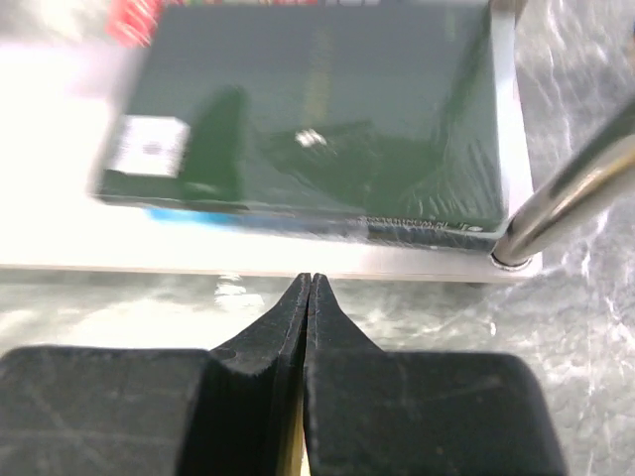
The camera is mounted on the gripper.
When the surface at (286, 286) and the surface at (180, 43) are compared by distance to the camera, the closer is the surface at (180, 43).
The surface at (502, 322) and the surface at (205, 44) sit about 284 millimetres from each other.
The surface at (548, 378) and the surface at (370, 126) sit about 222 millimetres from each other.
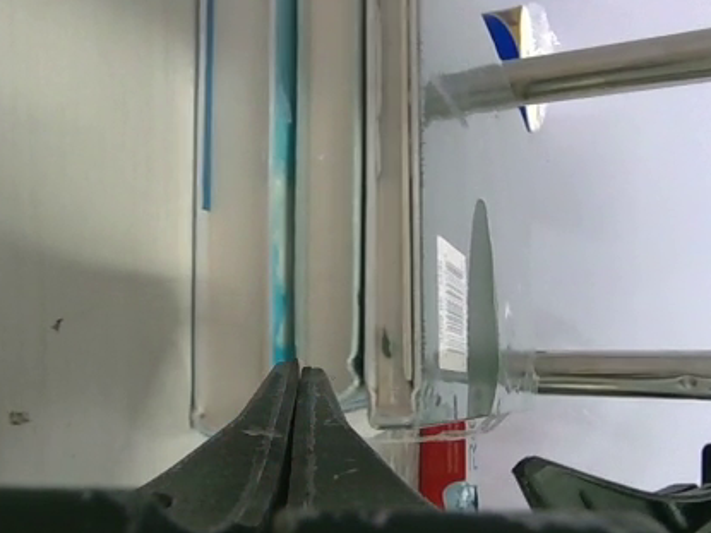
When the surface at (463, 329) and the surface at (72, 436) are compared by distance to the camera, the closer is the surface at (72, 436).
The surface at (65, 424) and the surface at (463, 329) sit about 109 millimetres from each other.
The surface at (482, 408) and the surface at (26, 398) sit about 138 millimetres from each other.
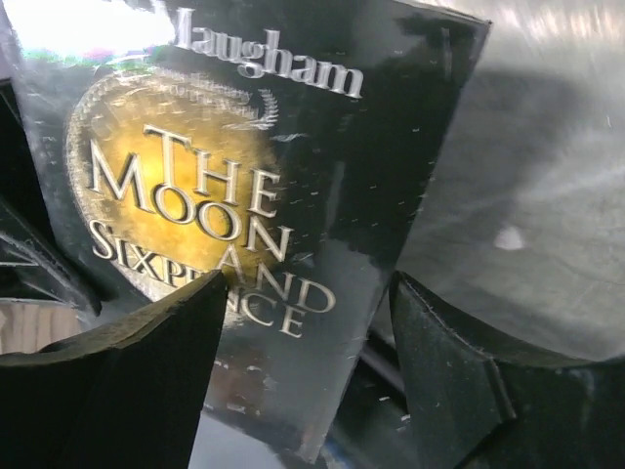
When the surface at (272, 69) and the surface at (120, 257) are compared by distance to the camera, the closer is the surface at (272, 69).
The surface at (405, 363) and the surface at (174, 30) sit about 119 millimetres from each other.
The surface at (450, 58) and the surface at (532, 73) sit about 59 millimetres from each other.
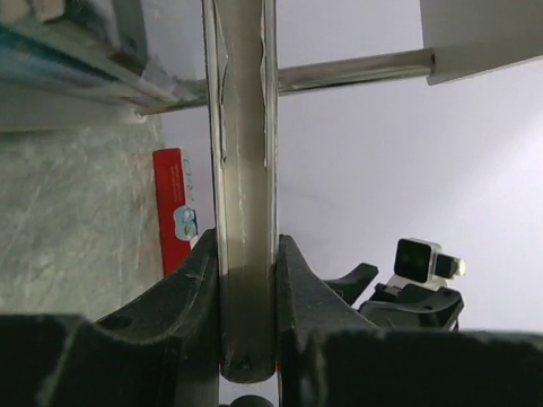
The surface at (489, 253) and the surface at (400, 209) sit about 183 millimetres from each other.
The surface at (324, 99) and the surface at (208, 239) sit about 598 millimetres from each other.
